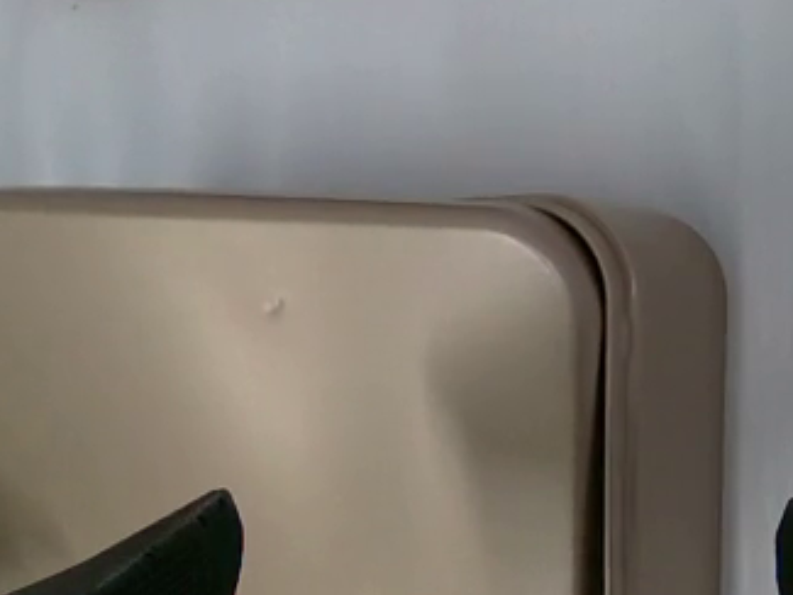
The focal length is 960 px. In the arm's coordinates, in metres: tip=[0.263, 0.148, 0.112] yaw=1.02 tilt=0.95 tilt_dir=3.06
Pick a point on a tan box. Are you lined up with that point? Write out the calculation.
Tan box: pixel (452, 406)
Going straight down, the gripper lands at: (633, 490)
Gap right in the image ≈ -0.029 m
Gap up in the image ≈ 0.017 m
Image right, in the arm's axes = (cos(yaw), sin(yaw)) = (cos(1.02), sin(1.02)) = (0.523, 0.852)
Image up, in the arm's axes = (-sin(yaw), cos(yaw)) = (-0.852, 0.523)
Move = gap right × image right + gap up × image up = -0.029 × (0.523, 0.852) + 0.017 × (-0.852, 0.523) = (-0.030, -0.016) m
Goal = tip + move = (0.263, 0.148) + (-0.030, -0.016) = (0.233, 0.132) m
Length of the move = √((-0.030)² + (-0.016)²) = 0.034 m
Lined up (within 0.02 m)? 0.034 ≥ 0.02, so no
